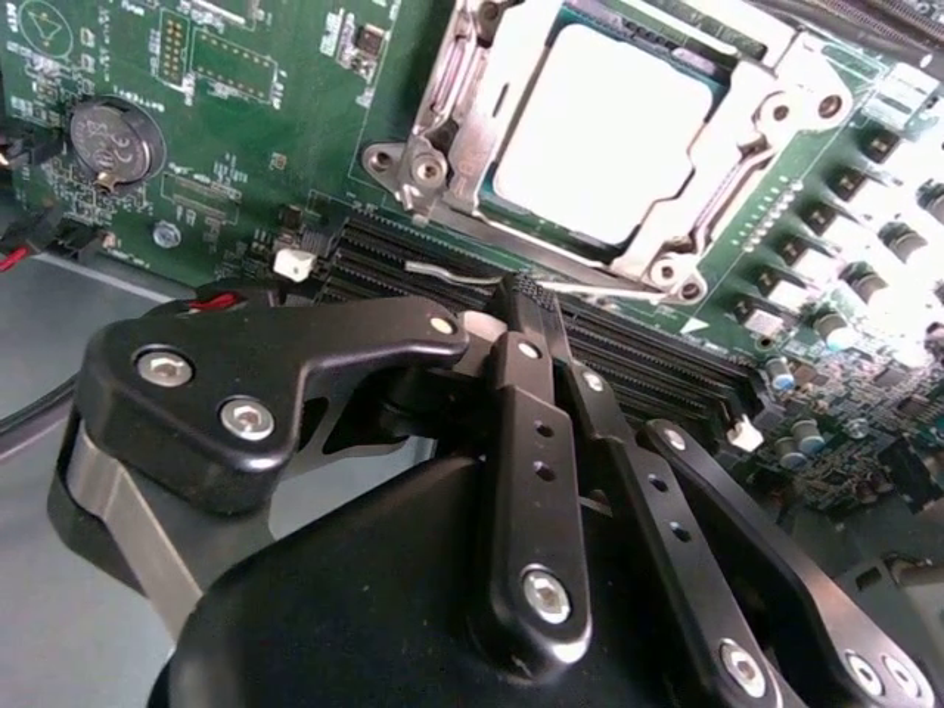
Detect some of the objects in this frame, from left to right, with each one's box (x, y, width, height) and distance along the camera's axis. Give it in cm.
green motherboard: [0, 0, 944, 509]; 14.7 cm
cylindrical capacitor: [766, 357, 29, 35]; 17.6 cm
cylindrical capacitor: [774, 437, 33, 34]; 19.8 cm
cylindrical capacitor: [792, 419, 34, 37]; 19.1 cm
cylindrical capacitor: [814, 313, 43, 38]; 16.5 cm
cylindrical capacitor: [851, 274, 37, 31]; 15.9 cm
cylindrical capacitor: [854, 482, 25, 24]; 21.1 cm
cylindrical capacitor: [869, 472, 26, 22]; 20.7 cm
cylindrical capacitor: [888, 230, 40, 34]; 15.1 cm
cylindrical capacitor: [925, 192, 19, 32]; 14.8 cm

